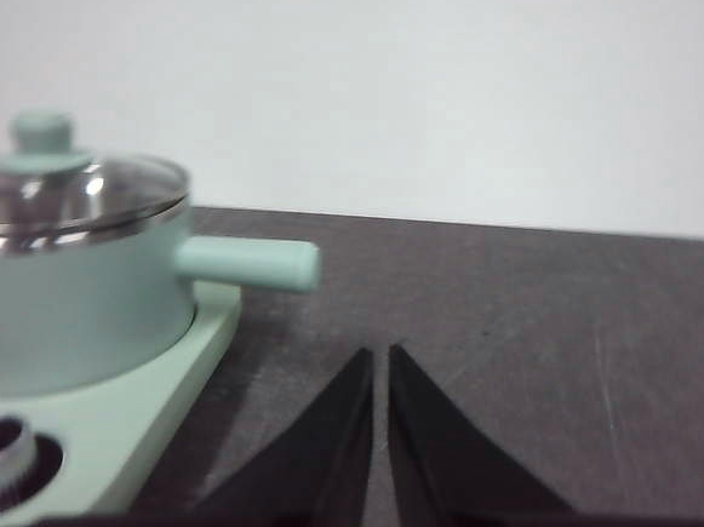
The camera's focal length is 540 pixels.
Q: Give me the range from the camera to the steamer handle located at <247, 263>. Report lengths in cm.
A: It's 31.7 cm away.
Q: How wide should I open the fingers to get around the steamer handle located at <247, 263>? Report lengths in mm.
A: The steamer handle located at <247, 263>: about 28 mm.
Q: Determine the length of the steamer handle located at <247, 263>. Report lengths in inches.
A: Around 3.3 in, longest side.
